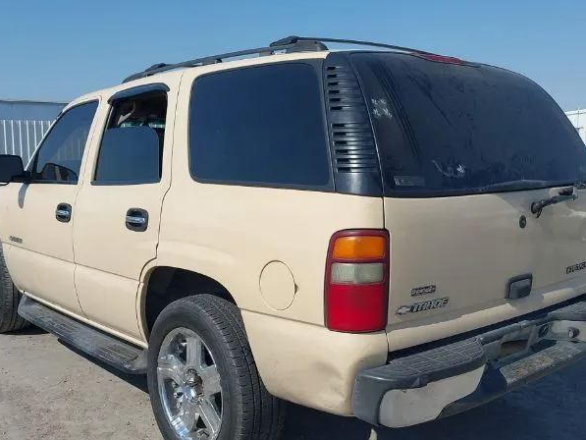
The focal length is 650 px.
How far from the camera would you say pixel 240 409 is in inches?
111

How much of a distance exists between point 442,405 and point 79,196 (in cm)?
261

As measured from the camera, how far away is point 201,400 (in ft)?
10.3

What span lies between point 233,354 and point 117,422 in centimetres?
133

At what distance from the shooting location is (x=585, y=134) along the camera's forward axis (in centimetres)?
3154

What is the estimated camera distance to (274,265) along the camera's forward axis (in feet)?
8.75

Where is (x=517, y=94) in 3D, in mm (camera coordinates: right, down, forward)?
(1189, -661, 3454)

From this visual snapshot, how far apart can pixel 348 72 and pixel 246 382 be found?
4.56ft

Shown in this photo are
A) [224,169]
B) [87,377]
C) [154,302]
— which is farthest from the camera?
[87,377]

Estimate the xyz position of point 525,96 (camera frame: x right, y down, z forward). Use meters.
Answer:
(1.25, -0.66, 3.51)

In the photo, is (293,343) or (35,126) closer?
(293,343)

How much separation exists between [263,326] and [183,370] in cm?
71

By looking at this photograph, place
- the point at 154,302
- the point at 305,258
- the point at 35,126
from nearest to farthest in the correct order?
the point at 305,258 → the point at 154,302 → the point at 35,126

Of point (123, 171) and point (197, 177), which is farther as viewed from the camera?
point (123, 171)

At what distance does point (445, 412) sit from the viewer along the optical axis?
260 cm

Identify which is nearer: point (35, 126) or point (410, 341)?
point (410, 341)

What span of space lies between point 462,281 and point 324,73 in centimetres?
107

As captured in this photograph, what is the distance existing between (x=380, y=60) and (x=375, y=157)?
54cm

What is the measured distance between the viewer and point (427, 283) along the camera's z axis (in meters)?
2.64

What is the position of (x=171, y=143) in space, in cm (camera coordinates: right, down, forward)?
(-63, -40, 341)

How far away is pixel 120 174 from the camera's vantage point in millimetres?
3823

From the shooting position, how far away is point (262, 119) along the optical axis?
2.99 m

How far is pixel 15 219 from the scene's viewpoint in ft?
16.0
